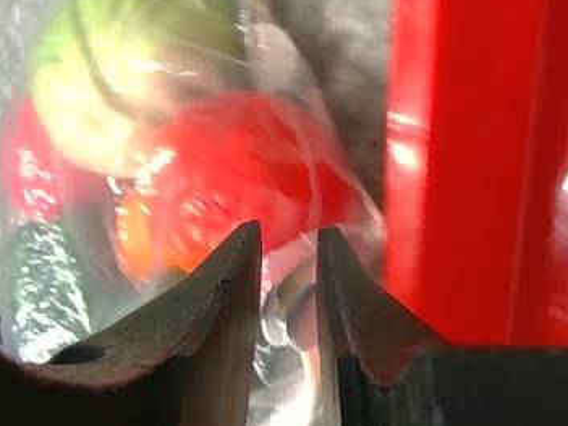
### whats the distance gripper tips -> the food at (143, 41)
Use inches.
5.0 in.

